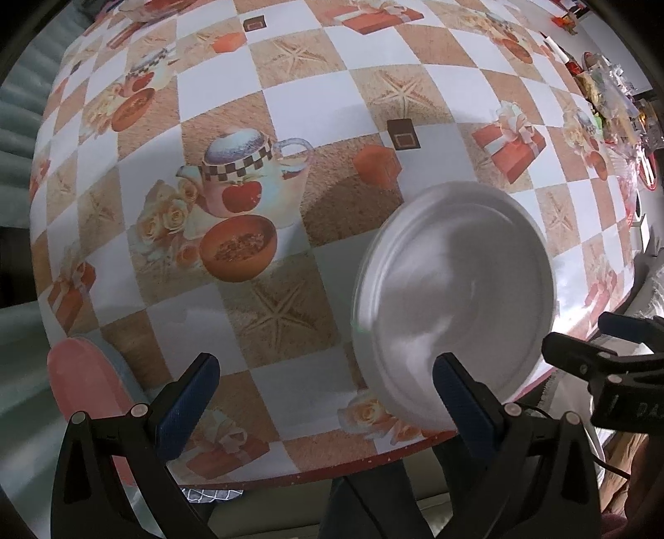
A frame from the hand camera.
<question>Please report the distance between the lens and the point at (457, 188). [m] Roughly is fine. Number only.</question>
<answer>0.10</answer>
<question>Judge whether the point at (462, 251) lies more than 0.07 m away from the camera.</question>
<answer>Yes.</answer>
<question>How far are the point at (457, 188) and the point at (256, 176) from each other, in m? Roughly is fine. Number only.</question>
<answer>0.12</answer>
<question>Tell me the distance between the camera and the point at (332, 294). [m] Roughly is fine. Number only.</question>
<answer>0.16</answer>
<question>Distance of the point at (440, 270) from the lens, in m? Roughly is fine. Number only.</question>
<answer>0.15</answer>
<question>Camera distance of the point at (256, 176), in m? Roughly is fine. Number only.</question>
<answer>0.15</answer>
